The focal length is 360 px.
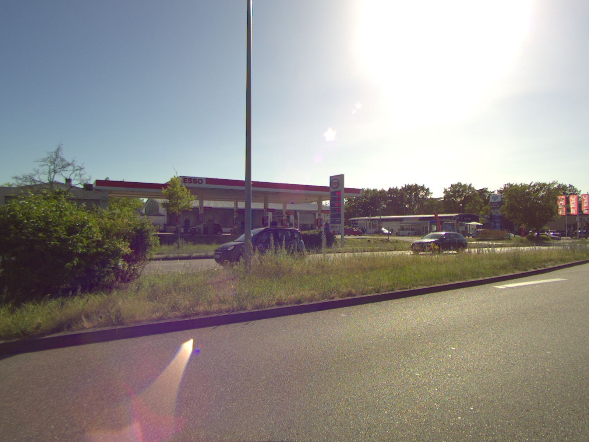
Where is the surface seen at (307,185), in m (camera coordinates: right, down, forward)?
(1.39, -3.98, 42.06)

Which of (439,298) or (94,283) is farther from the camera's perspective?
(439,298)

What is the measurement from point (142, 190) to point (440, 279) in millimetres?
41022

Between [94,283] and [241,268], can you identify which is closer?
[94,283]

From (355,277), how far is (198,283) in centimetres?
329

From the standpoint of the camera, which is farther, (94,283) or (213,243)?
(213,243)

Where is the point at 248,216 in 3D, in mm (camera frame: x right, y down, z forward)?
(-1141, -105, 8869)

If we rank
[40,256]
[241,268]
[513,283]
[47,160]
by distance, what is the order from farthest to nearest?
[47,160]
[513,283]
[241,268]
[40,256]

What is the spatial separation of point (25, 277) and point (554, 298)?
9.52 meters

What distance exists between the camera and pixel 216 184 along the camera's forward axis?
35973mm

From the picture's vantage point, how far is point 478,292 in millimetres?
7924

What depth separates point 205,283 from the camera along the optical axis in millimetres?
6644

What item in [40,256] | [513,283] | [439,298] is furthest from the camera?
[513,283]

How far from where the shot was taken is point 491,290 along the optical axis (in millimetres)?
8247

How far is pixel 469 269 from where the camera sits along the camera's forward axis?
10.4 meters

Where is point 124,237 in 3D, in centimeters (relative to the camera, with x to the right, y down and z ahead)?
(-304, 29, 631)

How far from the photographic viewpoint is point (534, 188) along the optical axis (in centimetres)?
5362

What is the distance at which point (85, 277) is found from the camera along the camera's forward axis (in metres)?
5.96

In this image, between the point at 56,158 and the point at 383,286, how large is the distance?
73.2 feet

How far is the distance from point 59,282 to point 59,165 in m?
19.6

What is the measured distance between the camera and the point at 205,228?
127 feet

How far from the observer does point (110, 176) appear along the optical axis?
3640cm

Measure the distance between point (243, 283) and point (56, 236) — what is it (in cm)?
315
